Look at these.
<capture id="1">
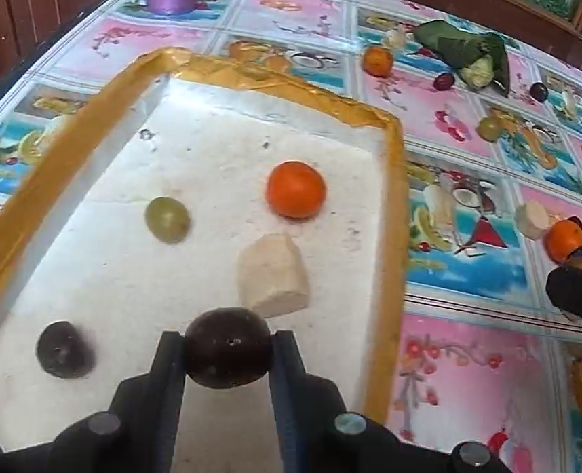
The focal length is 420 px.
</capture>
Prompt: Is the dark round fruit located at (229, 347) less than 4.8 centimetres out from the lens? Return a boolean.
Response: false

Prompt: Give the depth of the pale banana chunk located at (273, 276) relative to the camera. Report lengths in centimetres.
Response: 19.3

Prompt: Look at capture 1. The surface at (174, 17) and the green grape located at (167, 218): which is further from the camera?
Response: surface at (174, 17)

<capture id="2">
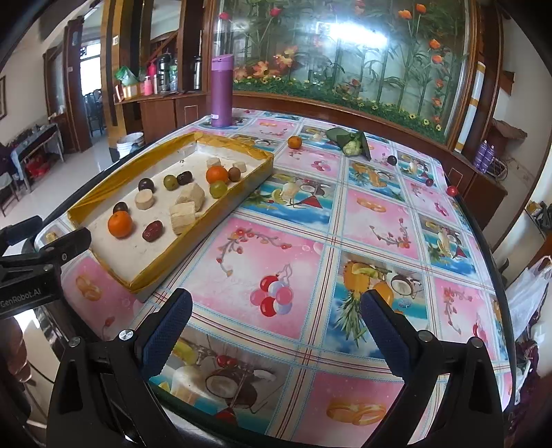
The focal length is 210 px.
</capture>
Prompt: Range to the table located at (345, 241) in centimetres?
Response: 26.0

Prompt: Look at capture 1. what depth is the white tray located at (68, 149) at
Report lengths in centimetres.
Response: 20.4

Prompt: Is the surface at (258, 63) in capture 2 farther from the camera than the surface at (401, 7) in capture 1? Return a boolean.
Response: true

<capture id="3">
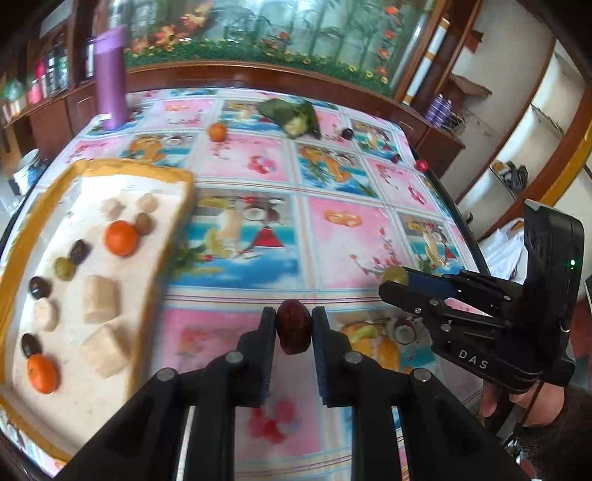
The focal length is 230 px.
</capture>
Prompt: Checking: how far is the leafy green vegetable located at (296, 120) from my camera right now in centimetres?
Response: 34.7

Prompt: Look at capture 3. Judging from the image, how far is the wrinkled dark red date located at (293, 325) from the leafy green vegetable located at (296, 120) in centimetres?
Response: 35.9

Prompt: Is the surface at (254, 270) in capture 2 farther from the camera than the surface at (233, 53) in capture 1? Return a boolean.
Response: false

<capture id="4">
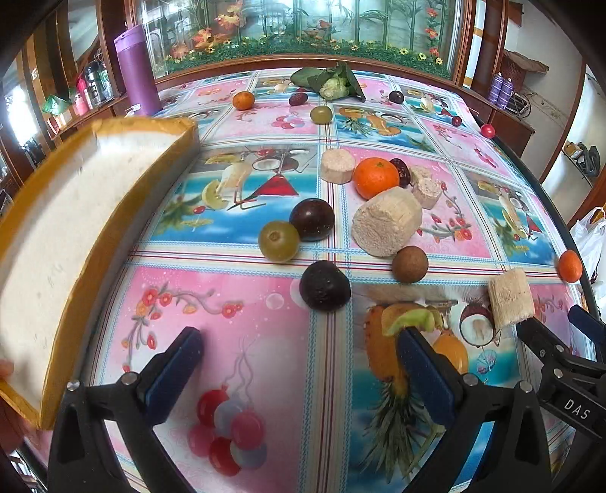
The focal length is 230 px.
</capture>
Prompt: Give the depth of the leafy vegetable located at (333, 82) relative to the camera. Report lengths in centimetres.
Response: 27.6

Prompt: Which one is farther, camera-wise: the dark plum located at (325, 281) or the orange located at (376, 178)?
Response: orange

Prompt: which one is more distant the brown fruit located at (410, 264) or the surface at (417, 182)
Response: surface at (417, 182)

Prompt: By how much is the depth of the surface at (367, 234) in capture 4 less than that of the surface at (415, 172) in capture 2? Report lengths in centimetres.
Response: 34.4

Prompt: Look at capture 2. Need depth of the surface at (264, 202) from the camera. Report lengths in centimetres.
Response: 30.3

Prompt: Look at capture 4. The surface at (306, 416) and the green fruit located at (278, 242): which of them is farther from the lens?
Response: green fruit located at (278, 242)

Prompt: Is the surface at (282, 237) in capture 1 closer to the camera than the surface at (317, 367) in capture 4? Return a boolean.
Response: false

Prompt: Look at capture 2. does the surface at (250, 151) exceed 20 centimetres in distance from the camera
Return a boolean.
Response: true

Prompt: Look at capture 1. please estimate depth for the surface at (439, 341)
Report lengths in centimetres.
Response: 22.3

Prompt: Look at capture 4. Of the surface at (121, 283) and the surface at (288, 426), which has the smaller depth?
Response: surface at (288, 426)

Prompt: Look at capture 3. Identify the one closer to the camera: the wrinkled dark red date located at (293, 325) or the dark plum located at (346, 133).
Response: wrinkled dark red date

